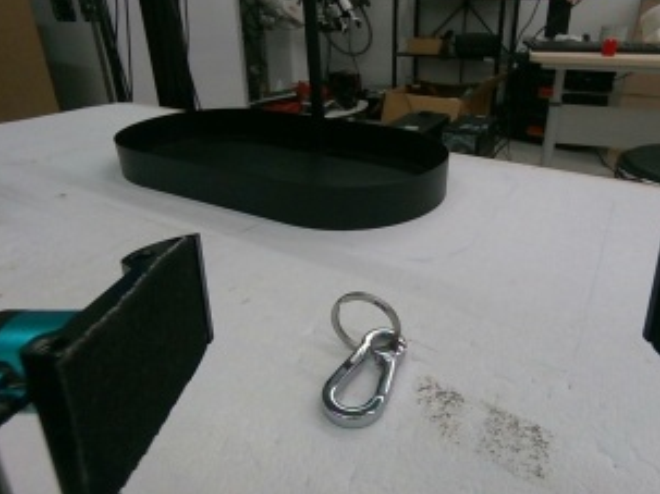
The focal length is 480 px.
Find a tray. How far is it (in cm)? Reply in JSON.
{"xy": [275, 186], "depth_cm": 30.3}
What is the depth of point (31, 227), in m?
0.308
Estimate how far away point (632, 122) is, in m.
1.708
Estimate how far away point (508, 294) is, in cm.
23.7
